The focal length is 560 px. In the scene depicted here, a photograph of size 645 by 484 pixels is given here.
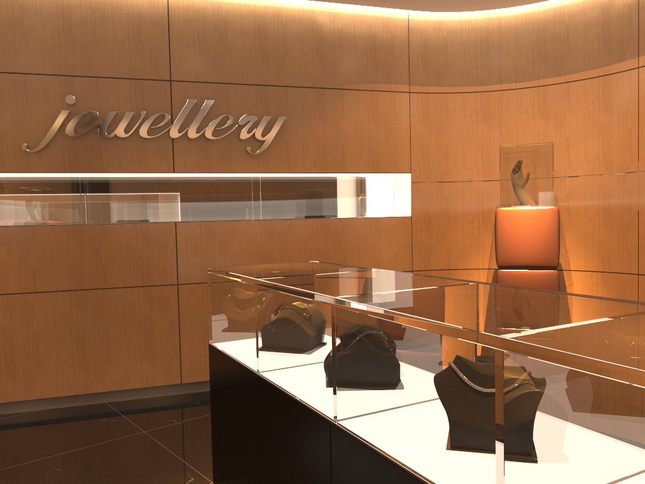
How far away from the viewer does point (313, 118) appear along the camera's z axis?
4.92 metres

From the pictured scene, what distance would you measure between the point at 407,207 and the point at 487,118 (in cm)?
112

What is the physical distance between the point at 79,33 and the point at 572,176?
427 centimetres

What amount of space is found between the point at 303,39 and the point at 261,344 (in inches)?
137

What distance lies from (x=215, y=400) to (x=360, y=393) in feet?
4.54

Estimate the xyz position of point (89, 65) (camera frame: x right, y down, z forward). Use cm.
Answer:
(-182, -138, 436)

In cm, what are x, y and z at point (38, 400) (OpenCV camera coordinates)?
(-223, 124, 438)

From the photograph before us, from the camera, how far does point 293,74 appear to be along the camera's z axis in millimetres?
4850

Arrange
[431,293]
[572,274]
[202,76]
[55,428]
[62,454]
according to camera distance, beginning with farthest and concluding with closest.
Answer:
[572,274] > [202,76] > [55,428] > [62,454] > [431,293]

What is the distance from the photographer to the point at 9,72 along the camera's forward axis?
4192 mm

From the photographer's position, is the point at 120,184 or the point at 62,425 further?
the point at 120,184

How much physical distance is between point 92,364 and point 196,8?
3.00 metres

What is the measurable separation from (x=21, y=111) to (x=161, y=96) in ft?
3.39

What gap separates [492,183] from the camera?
525 cm

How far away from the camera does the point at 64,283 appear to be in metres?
4.36

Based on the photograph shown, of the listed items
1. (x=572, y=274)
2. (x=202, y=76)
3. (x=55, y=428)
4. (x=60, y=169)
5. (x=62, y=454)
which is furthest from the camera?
(x=572, y=274)

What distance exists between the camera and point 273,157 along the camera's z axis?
482 centimetres

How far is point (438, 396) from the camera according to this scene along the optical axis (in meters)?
1.23

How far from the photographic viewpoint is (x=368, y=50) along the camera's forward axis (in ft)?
16.6

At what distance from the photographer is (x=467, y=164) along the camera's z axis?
5279 millimetres

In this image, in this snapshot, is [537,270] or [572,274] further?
[572,274]

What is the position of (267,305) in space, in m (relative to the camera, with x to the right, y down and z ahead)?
(-0.21, 0.24, 2.08)

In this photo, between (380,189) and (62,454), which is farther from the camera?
(380,189)
